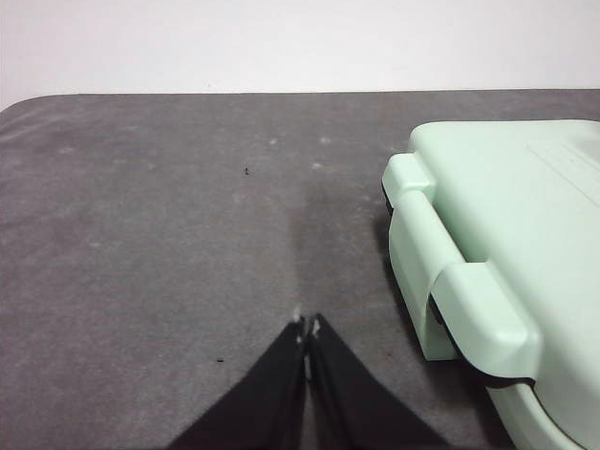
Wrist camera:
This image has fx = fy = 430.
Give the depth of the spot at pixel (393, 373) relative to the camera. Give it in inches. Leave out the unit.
9.7
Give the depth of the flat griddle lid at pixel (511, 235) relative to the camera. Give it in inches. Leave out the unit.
8.2
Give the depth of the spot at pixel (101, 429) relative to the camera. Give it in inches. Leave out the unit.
8.7
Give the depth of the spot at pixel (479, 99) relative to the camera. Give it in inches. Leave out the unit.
26.0
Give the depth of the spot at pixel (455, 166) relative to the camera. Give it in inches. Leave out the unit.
10.8
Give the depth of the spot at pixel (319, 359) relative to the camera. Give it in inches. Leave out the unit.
3.7
